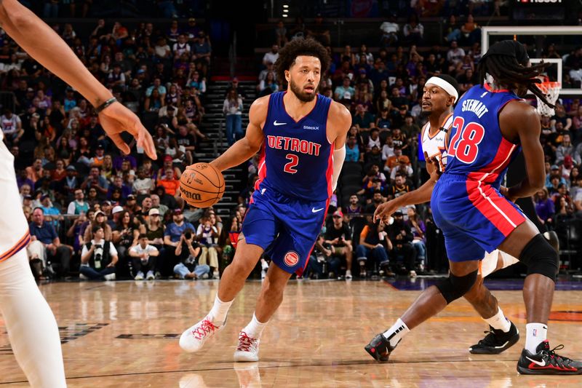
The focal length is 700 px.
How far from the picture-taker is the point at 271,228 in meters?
4.60

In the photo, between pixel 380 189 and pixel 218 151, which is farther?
pixel 218 151

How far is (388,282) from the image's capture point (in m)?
11.3

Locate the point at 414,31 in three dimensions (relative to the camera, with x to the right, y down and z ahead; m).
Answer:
(3.34, -4.39, 19.06)

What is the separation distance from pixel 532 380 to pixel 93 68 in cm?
1604

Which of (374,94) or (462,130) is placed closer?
(462,130)

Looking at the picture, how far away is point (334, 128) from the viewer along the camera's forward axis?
15.7 ft

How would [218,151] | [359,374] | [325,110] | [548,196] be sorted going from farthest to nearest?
[218,151], [548,196], [325,110], [359,374]

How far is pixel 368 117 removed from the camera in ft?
53.5

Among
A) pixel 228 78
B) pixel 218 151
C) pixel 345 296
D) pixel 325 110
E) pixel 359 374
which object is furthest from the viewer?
pixel 228 78

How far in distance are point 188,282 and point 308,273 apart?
85.6 inches

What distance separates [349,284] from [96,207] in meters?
5.09

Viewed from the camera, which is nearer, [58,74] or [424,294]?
[58,74]

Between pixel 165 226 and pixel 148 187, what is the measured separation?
1471 mm

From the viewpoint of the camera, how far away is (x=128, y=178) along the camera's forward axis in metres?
14.4

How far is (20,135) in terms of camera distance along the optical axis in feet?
52.7

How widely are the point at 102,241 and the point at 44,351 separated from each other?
10784mm

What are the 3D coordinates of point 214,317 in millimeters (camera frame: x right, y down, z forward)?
(-495, 800, 4582)

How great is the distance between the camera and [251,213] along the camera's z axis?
4.69m

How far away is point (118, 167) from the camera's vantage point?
591 inches

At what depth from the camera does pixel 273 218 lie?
4.65m

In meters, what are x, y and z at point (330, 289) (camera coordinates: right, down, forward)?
(0.57, 1.37, 10.12)

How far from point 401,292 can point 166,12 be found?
13.9m
